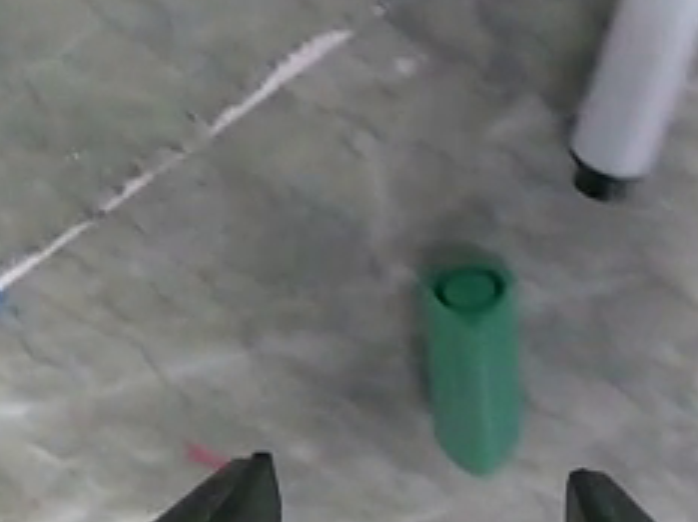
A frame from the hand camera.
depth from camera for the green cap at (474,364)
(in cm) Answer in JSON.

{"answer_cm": 16.2}

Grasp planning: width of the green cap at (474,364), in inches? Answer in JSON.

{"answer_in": 0.5}

